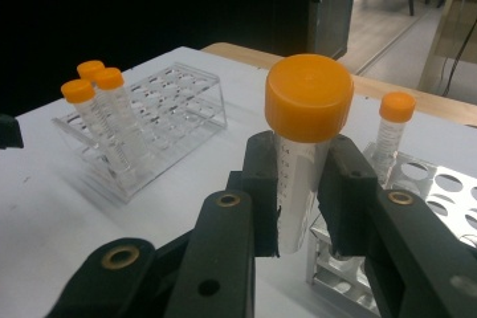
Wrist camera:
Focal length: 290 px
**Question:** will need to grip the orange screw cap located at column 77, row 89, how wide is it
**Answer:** ~0.8 in.

